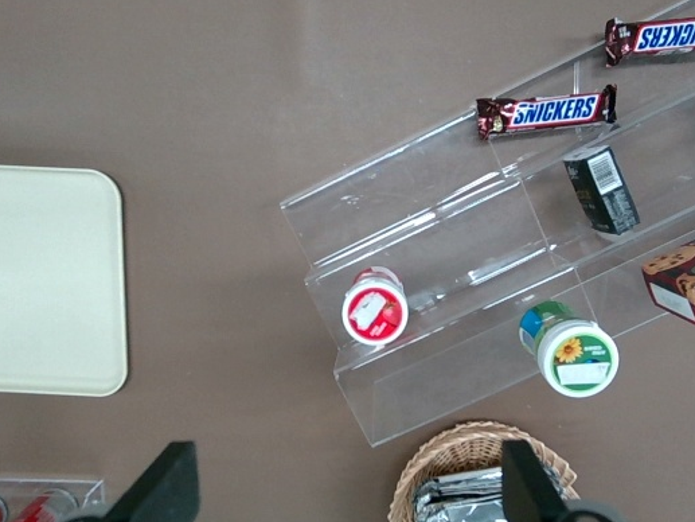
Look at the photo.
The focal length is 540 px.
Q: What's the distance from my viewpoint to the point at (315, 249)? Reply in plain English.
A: The distance from the camera to the point at (315, 249) is 58.4 centimetres.
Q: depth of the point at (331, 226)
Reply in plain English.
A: The camera sees the point at (331, 226) at a depth of 57.8 centimetres.
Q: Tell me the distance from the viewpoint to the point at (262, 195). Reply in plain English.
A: The distance from the camera to the point at (262, 195) comes out to 58.2 centimetres.
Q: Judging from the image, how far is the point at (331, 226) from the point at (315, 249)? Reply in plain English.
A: Between the point at (331, 226) and the point at (315, 249), the distance is 3.1 centimetres.
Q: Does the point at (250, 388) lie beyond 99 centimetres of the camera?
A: No
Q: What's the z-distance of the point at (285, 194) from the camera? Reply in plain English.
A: From the viewpoint of this photo, the point at (285, 194) is 57.9 centimetres away.
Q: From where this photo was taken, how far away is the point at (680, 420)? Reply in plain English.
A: The range from the camera to the point at (680, 420) is 58.0 centimetres.
